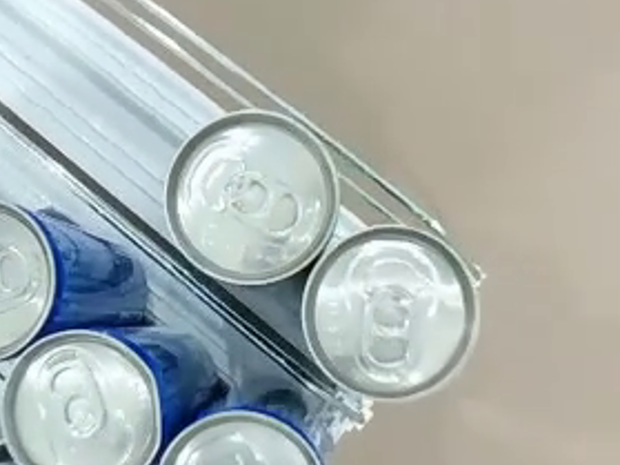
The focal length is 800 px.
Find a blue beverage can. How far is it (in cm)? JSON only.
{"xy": [94, 399], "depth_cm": 23.9}
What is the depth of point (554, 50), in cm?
35.7
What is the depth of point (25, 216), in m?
0.241
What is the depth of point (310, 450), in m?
0.234
